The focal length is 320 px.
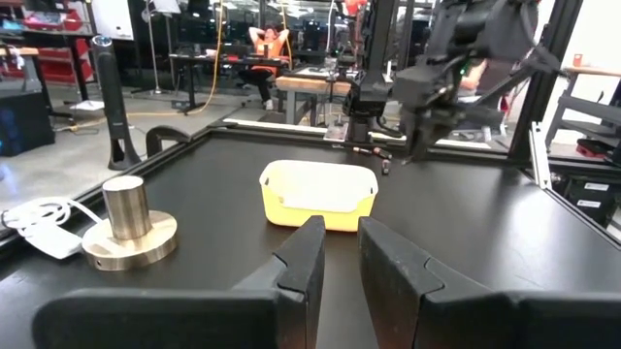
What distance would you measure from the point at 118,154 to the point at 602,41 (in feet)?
16.842

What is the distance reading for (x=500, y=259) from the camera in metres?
0.442

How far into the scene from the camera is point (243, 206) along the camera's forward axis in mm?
539

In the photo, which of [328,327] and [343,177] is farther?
[343,177]

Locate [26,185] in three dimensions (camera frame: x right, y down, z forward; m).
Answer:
(-2.161, 0.058, 2.340)

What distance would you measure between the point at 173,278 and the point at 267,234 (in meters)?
0.142

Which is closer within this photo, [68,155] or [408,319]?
[408,319]

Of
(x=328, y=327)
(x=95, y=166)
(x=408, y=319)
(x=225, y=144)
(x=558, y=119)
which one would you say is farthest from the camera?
(x=558, y=119)

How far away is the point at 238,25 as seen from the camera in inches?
160.14

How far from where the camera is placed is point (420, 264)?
7.1cm

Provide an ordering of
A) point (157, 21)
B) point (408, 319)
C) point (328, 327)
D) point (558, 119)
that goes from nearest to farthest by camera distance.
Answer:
point (408, 319) < point (328, 327) < point (558, 119) < point (157, 21)

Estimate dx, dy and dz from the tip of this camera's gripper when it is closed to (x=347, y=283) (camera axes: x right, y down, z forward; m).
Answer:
(0.031, 0.107, 0.264)

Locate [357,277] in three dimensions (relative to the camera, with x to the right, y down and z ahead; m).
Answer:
(0.054, 0.122, 0.384)

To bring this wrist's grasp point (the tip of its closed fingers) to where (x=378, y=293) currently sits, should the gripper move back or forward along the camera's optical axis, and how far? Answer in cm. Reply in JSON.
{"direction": "back", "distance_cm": 2.8}

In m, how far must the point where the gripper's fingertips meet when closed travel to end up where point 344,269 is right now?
0.306

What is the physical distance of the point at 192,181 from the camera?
2.015 feet

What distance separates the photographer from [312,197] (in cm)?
55.0

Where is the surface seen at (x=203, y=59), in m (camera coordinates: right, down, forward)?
(-1.357, -1.457, 3.845)

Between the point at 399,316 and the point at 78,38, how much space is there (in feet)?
14.663

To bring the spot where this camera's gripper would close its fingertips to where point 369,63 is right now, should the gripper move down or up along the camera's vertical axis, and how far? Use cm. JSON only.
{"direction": "up", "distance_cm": 26.0}

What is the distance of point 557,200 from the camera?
643mm

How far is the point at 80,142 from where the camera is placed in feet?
10.656

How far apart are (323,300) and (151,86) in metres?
5.137

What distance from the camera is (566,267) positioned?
0.434 m

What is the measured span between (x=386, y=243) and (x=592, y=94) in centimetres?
462.4

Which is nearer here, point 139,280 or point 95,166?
point 139,280

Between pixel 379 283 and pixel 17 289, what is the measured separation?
1.413 ft
